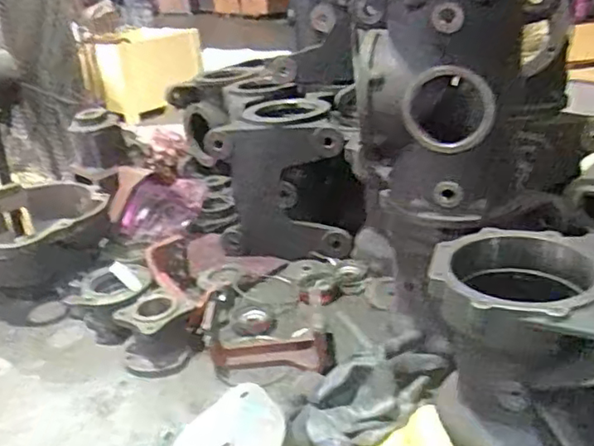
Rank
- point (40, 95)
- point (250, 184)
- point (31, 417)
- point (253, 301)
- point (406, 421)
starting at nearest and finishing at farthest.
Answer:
1. point (406, 421)
2. point (31, 417)
3. point (253, 301)
4. point (250, 184)
5. point (40, 95)

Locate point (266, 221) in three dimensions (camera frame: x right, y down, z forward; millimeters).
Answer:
(-58, -3, 1154)

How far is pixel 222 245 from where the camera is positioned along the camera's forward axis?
1.198m

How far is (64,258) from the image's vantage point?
1050 mm

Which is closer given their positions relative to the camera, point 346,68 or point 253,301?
point 253,301

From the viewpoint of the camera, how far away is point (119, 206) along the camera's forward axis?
3.996 feet

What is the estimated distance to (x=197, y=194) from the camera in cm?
129.3

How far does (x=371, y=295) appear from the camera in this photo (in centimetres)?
101.4

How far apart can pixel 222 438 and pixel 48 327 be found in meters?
0.520

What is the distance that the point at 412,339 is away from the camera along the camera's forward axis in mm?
806

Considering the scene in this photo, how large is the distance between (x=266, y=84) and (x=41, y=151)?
2.084 ft

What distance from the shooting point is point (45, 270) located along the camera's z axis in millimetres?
1041

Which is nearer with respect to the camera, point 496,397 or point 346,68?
point 496,397

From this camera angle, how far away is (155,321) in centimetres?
88.3

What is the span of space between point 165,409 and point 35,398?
20.0cm

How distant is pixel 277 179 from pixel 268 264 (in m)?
0.160

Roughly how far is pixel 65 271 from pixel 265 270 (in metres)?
0.349

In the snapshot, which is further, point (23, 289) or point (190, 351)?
point (23, 289)

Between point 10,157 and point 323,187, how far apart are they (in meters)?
0.937

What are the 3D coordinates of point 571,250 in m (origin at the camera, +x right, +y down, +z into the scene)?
(0.285, 0.029, 0.647)

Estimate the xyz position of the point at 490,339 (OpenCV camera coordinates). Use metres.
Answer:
(0.185, 0.111, 0.597)

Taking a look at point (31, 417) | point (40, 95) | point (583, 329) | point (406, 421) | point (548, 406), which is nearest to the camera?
point (583, 329)

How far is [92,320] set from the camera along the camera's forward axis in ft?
3.347
